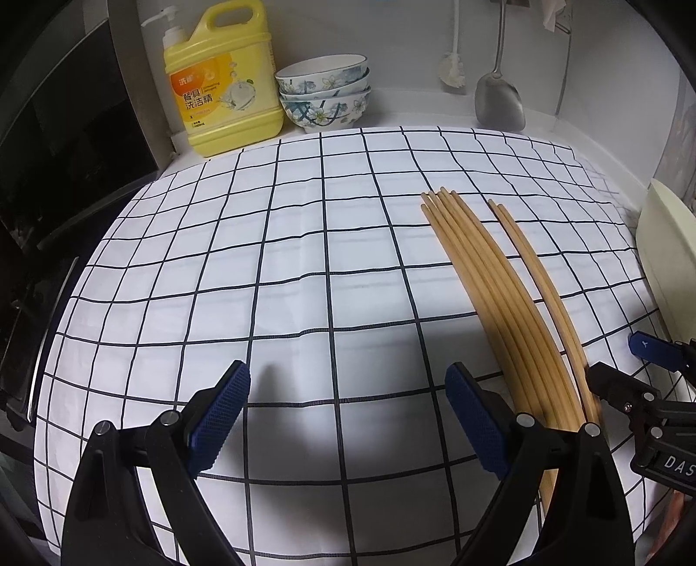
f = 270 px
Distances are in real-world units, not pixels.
Input: What is the Euclidean distance between the point at [264, 327] and the point at [246, 355]?
Output: 19 millimetres
Input: Work out how far the point at [264, 327] is from the camera's viewpoint.
[A] 291 millimetres
[B] 146 millimetres
Output: B
Input: How far is the point at [544, 300] away from the point at [483, 218]?
[A] 83 millimetres
[B] 149 millimetres
Output: A
Input: Based on this photo, what's the distance between the point at [509, 481] and the point at [288, 87]?
[A] 165 millimetres
[B] 358 millimetres
Output: B
Input: Which is closest to the camera between the point at [544, 300] and the point at [483, 218]?
[A] the point at [483, 218]
[B] the point at [544, 300]
Output: B
Input: how about the point at [509, 481], is it farther than 20 millimetres from the camera
[A] No
[B] Yes
Output: B
Input: I'm trying to tell which is farther from the camera, the point at [288, 87] or the point at [294, 222].
[A] the point at [294, 222]
[B] the point at [288, 87]
Output: B
